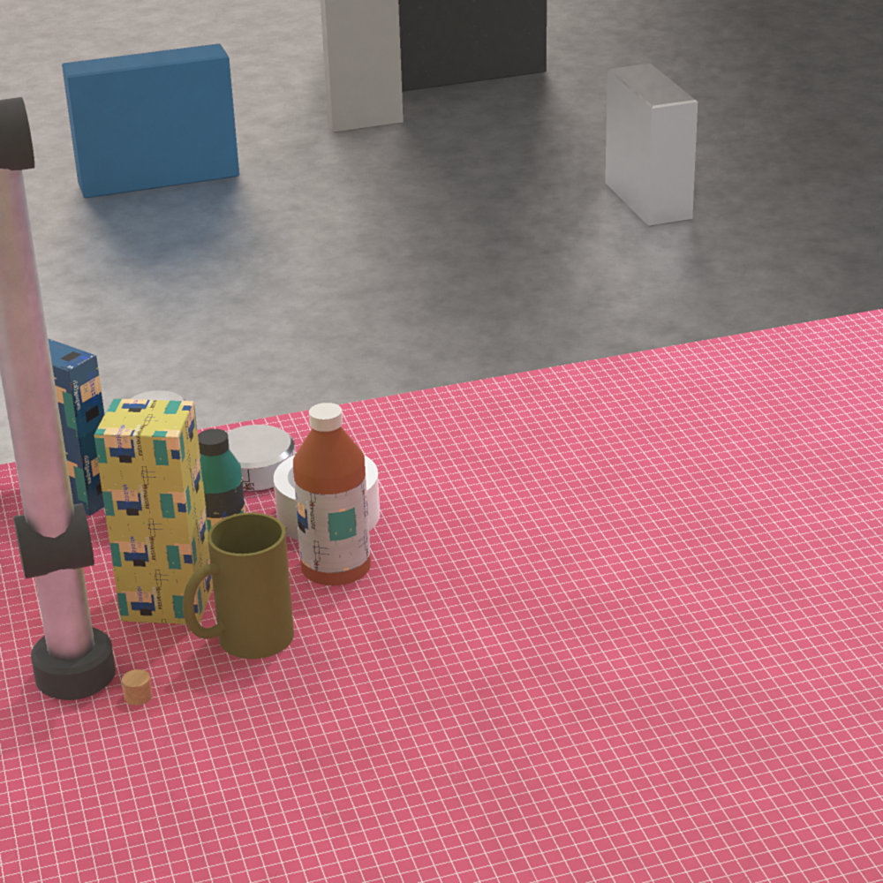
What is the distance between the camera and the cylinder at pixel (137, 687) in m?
Roughly 1.61 metres
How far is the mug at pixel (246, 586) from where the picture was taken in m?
Roughly 1.63 metres
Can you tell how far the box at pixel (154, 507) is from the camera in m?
Roughly 1.65 metres
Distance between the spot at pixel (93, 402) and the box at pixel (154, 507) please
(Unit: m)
Roughly 0.22 metres
